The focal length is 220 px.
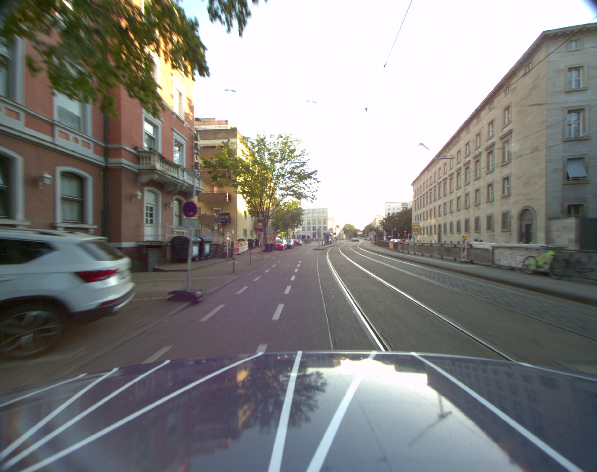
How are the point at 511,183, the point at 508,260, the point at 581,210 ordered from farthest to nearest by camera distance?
the point at 511,183, the point at 581,210, the point at 508,260

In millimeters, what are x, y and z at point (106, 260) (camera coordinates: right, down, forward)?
(-3225, 417, 3710)

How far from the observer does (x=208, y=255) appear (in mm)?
13302

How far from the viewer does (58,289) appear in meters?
2.88

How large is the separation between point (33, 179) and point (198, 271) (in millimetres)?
6309

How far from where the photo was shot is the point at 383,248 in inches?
1134

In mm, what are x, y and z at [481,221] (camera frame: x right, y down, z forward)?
(26478, -2080, 31637)

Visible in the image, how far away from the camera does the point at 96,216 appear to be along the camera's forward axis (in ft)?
32.6

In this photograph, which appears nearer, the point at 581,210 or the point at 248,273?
the point at 248,273

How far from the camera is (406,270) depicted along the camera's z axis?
34.6 feet

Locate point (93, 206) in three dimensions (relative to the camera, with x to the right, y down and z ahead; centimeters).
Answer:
(-904, -130, 982)

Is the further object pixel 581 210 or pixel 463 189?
pixel 463 189

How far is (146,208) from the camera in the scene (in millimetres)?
12187

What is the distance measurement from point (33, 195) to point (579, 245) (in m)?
33.7

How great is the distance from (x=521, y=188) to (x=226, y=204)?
3360 cm

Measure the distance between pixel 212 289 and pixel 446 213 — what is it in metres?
50.4

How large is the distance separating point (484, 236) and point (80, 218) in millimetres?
41488

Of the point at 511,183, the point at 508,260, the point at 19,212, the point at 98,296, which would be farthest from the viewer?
the point at 511,183

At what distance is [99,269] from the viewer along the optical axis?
3307 millimetres

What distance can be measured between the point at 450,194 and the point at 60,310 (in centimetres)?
5280

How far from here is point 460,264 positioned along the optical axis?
37.7 feet

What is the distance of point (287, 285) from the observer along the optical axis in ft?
25.8

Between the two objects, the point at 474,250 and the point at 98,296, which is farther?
the point at 474,250
